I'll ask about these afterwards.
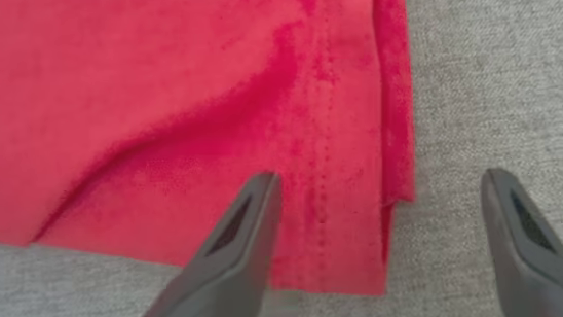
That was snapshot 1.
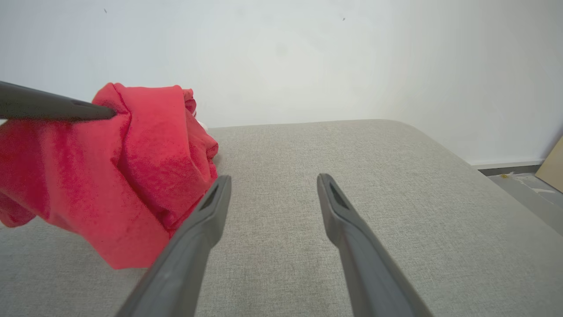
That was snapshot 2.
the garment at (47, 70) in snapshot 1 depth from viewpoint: 15.4 centimetres
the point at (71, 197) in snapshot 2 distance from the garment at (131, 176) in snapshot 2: 4.1 centimetres
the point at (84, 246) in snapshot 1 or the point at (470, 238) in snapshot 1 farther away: the point at (84, 246) in snapshot 1
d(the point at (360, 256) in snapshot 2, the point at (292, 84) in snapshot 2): 59.7 centimetres
